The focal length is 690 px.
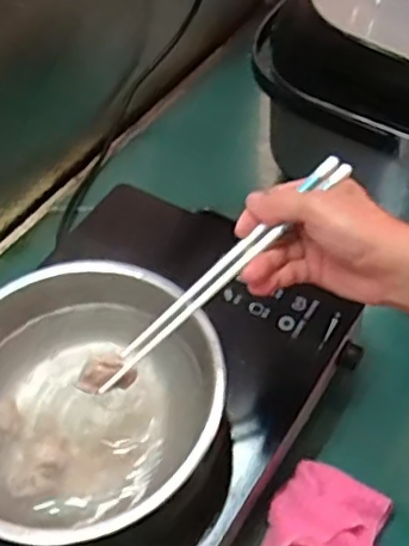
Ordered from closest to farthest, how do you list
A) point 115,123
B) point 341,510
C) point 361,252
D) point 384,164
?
point 361,252 < point 341,510 < point 384,164 < point 115,123

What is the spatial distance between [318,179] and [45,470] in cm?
31.4

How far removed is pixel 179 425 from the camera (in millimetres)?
590

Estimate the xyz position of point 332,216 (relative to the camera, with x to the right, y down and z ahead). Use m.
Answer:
(0.084, -0.037, 0.451)

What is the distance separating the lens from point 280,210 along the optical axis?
0.479 metres

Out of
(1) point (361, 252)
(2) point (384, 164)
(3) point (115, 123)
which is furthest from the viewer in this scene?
(3) point (115, 123)

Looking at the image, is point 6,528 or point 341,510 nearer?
point 6,528

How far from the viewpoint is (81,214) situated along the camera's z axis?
885mm

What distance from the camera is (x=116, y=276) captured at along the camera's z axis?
1.994ft

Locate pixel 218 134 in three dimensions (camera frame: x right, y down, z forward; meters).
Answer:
(0.019, -0.178, 0.885)

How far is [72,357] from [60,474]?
0.111 m

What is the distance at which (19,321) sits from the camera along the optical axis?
62.0 centimetres

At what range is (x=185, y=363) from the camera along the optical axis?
23.86 inches

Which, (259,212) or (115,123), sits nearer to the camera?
(259,212)

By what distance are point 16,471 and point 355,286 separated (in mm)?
310

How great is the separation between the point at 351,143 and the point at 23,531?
0.461m

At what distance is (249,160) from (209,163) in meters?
0.053

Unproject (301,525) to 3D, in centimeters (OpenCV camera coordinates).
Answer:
(8.1, 21.0, 57.0)

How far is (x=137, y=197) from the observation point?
0.779 meters

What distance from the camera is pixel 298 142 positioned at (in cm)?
75.0

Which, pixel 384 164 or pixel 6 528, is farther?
pixel 384 164

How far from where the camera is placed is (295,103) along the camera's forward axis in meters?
0.700
